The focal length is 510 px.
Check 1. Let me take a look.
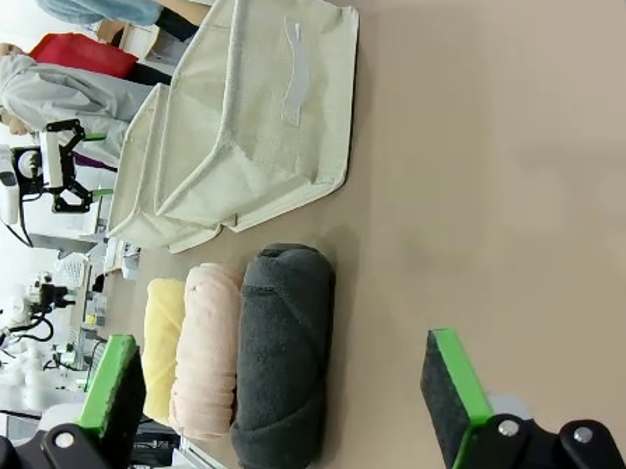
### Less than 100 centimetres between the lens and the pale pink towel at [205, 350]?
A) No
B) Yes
B) Yes

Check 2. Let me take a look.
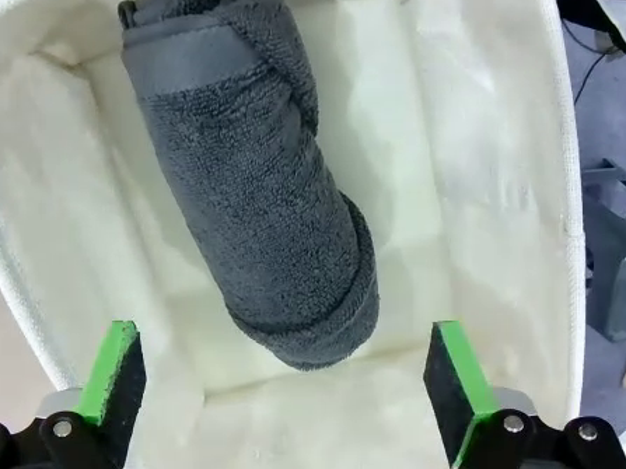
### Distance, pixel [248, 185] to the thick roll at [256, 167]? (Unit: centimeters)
0.8 centimetres.

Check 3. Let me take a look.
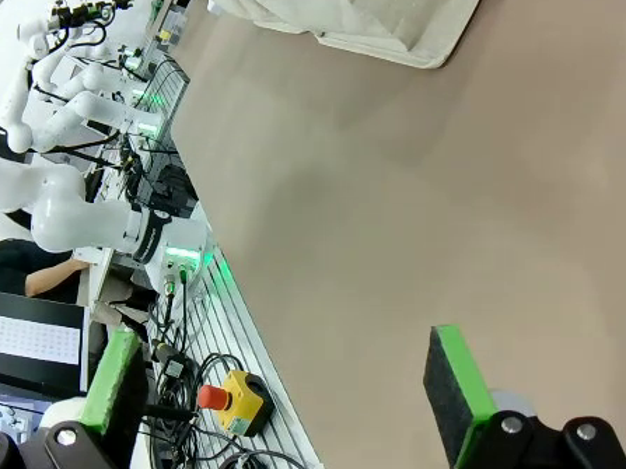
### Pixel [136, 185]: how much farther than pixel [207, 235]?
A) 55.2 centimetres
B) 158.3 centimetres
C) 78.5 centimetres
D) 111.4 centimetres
D) 111.4 centimetres

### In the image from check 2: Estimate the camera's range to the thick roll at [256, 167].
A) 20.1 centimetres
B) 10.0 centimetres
A) 20.1 centimetres

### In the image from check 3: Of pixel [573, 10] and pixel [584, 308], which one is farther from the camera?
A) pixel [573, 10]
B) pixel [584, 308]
A) pixel [573, 10]

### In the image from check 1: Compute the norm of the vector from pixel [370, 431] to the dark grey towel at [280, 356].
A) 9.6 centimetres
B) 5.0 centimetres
A) 9.6 centimetres

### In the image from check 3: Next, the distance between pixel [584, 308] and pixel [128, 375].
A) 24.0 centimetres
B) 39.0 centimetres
A) 24.0 centimetres

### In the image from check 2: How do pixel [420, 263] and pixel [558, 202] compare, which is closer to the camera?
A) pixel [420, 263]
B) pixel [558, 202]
B) pixel [558, 202]

